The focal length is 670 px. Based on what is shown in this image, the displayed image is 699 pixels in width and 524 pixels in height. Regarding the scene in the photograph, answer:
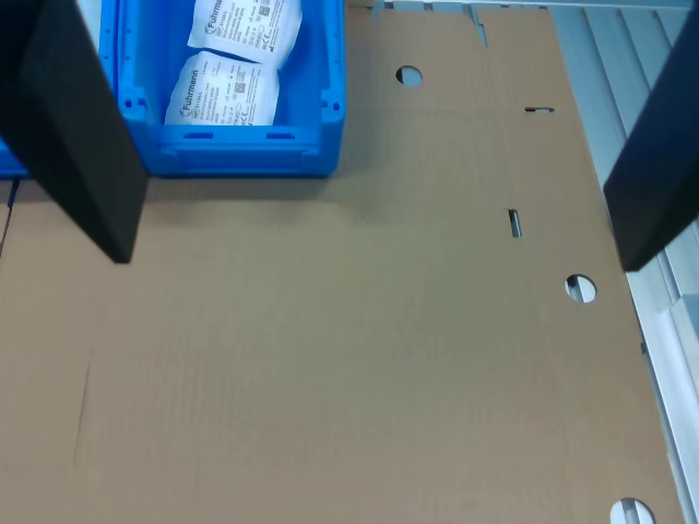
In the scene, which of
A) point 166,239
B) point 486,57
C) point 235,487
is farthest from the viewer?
point 486,57

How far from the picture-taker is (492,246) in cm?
54.0

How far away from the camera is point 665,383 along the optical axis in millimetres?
497

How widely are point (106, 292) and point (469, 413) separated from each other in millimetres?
272

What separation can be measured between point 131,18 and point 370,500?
35.5 cm

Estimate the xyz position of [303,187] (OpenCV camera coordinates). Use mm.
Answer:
(-41, -60, 551)

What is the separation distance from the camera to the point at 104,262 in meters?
0.501

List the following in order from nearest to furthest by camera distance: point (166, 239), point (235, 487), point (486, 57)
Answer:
point (235, 487), point (166, 239), point (486, 57)

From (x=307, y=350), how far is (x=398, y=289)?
0.279 ft

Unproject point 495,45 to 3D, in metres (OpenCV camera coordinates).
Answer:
(0.137, -0.208, 0.653)

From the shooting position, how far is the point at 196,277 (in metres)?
0.502

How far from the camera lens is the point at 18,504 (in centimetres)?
41.6

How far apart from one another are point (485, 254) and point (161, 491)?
29.2 centimetres

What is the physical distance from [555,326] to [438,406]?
11.3 cm

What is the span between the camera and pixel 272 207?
1.767 feet

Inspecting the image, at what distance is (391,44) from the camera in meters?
0.641

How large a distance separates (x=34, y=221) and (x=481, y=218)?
0.347 meters

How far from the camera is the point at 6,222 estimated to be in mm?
510

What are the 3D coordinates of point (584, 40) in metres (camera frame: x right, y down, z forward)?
(0.228, -0.217, 0.670)

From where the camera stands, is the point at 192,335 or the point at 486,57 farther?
the point at 486,57

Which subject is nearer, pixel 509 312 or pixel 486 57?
pixel 509 312

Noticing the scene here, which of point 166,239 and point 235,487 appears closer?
point 235,487

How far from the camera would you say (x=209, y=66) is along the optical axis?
21.34 inches
